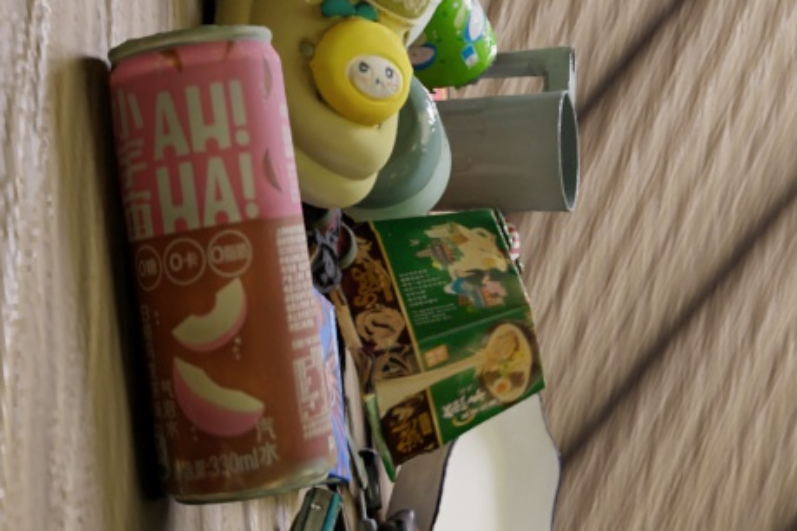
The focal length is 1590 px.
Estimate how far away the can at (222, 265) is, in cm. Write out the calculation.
Opposite edges: (185, 29), (255, 498)
Physical size ≈ 15.3 cm
Size in pixels = √((255 − 185)² + (498 − 29)²) = 474 px
Distance = focal length × physical size / size in pixels = 1590 × 15.3 / 474 = 51.3 cm
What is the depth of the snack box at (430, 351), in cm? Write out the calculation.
Opposite edges: (380, 220), (437, 449)
Physical size ≈ 13.4 cm
Size in pixels = √((437 − 380)² + (449 − 220)²) = 236 px
Distance = focal length × physical size / size in pixels = 1590 × 13.4 / 236 = 90.3 cm
